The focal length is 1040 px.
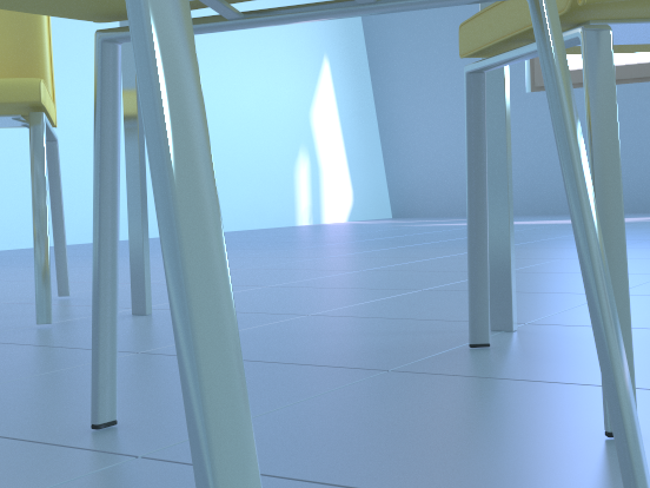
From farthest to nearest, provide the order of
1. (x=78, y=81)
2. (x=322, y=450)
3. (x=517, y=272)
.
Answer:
1. (x=78, y=81)
2. (x=517, y=272)
3. (x=322, y=450)

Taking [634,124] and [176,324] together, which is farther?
[634,124]

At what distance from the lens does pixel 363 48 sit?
659 centimetres

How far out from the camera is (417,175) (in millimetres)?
6484

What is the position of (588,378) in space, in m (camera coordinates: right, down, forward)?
(0.26, 0.13, 1.02)

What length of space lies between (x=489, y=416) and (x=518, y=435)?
69mm

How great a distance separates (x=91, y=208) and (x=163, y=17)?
433cm

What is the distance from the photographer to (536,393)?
96 centimetres

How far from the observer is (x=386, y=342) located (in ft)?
4.29

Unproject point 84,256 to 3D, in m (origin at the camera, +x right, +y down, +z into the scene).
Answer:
(-0.81, 0.04, 3.51)

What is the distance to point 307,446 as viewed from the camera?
2.60 feet

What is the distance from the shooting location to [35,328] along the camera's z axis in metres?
1.58

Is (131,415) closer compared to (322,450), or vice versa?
(322,450)

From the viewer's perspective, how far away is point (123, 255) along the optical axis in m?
3.50

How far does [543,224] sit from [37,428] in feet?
13.2

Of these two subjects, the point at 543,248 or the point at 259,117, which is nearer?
the point at 543,248

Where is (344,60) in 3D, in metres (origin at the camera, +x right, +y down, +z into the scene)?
(0.12, -1.12, 6.37)

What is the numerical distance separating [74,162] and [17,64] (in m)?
2.59

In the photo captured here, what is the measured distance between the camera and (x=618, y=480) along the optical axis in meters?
0.68

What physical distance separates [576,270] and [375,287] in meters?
0.49

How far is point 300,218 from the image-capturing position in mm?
5806

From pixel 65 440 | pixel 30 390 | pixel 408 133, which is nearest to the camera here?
pixel 65 440

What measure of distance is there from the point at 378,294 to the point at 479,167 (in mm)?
727
